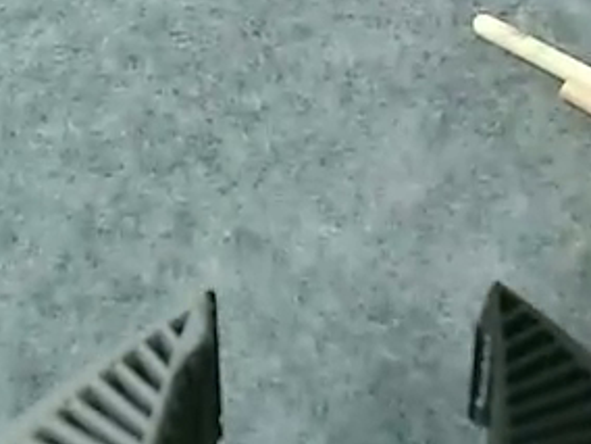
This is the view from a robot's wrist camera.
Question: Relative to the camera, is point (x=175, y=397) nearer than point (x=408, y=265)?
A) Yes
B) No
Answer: A)

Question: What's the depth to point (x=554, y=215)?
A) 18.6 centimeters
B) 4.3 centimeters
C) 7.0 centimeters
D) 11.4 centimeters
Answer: A)

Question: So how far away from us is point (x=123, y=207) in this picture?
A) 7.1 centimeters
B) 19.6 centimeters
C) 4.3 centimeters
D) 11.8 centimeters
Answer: B)

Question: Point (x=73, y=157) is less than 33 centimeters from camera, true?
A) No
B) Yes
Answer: B)

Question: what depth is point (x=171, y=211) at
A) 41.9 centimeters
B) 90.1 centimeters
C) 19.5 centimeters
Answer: C)

